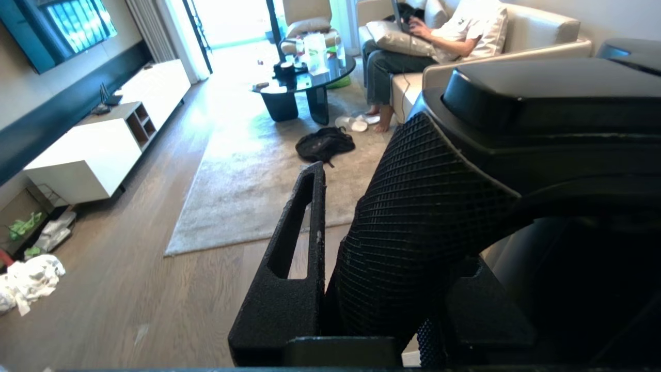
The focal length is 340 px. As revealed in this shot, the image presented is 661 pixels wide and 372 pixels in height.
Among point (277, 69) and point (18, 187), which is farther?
point (277, 69)

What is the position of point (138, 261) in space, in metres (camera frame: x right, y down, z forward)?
(-1.065, 0.402, 1.827)

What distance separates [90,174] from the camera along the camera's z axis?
2.090 meters

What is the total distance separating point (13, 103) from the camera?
80.84 inches

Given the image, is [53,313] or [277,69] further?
[277,69]

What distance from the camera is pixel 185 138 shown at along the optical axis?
2.926 metres

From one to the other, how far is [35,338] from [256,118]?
7.028ft

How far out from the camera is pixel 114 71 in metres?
3.084

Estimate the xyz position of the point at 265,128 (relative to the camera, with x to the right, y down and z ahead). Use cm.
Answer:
(-56.9, -52.3, 287.7)

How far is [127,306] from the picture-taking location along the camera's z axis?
1.599 meters

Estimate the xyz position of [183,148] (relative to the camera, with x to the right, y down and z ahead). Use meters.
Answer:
(-1.237, -0.339, 2.788)

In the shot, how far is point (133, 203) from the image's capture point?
2.258m

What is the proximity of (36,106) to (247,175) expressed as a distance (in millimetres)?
1457

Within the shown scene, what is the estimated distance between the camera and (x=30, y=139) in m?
2.132

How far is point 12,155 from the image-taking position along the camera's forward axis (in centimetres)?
199.4

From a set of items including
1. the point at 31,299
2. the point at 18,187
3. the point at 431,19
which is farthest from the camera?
the point at 431,19

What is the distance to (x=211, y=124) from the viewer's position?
10.116ft

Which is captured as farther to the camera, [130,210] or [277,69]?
[277,69]

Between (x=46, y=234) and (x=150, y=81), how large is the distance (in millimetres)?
1648

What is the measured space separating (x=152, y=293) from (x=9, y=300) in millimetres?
815

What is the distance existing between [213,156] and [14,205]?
1.210 m

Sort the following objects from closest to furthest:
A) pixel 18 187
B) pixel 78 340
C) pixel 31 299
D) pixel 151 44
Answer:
pixel 78 340, pixel 31 299, pixel 18 187, pixel 151 44

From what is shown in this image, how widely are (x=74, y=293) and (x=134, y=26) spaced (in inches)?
117.90
